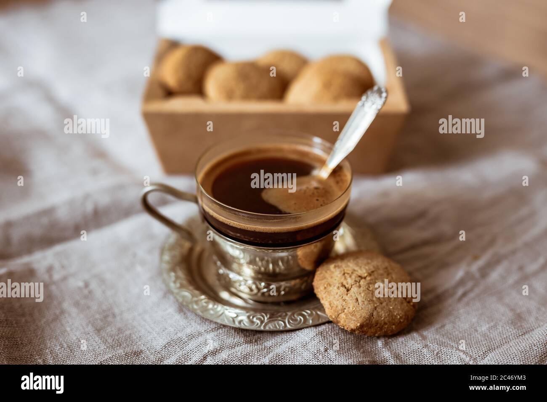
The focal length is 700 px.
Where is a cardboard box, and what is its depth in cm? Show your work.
Location: (240, 117)
Opposite edges: (144, 120), (402, 120)
Span in pixels = 402 - 144 = 258 px
Physical span ≈ 16.4 cm
Depth = focal length × physical span / span in pixels = 700 × 16.4 / 258 = 44.5 cm
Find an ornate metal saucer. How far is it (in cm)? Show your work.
Location: (236, 308)
Opposite edges: (165, 282), (379, 251)
Span in pixels = √((379 - 165)² + (282 - 251)²) = 216 px
Physical span ≈ 11.4 cm
Depth = focal length × physical span / span in pixels = 700 × 11.4 / 216 = 36.9 cm
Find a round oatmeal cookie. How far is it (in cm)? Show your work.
Location: (361, 292)
Opposite edges: (319, 267), (410, 321)
Span in pixels = √((410 - 319)² + (321 - 267)²) = 106 px
Physical span ≈ 5.2 cm
Depth = focal length × physical span / span in pixels = 700 × 5.2 / 106 = 34.3 cm
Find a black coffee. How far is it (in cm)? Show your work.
Location: (274, 193)
Opposite edges: (203, 187), (339, 195)
Span in pixels = √((339 - 203)² + (195 - 187)²) = 136 px
Physical span ≈ 7.1 cm
Depth = focal length × physical span / span in pixels = 700 × 7.1 / 136 = 36.5 cm
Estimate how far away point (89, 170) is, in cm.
46.9
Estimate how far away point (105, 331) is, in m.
0.36
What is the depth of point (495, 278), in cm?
38.6
